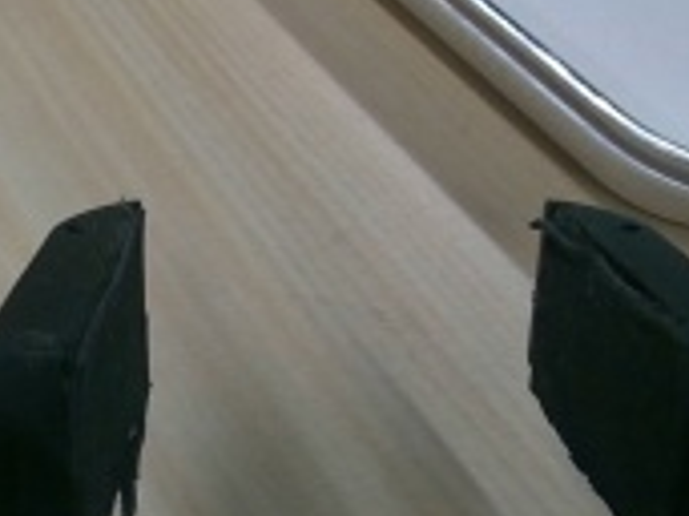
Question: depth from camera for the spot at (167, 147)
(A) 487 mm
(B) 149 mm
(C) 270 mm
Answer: (B)

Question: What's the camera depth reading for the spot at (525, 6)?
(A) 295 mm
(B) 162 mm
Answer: (B)

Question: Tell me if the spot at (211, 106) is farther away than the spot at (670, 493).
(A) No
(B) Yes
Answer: (B)

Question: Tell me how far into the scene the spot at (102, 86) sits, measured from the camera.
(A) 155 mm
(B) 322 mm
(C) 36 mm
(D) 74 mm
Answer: (A)

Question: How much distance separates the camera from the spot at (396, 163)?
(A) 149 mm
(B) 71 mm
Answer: (A)

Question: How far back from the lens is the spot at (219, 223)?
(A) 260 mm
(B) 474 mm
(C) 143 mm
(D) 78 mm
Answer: (C)

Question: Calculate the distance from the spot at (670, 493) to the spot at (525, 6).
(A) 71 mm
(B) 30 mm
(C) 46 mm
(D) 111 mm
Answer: (D)

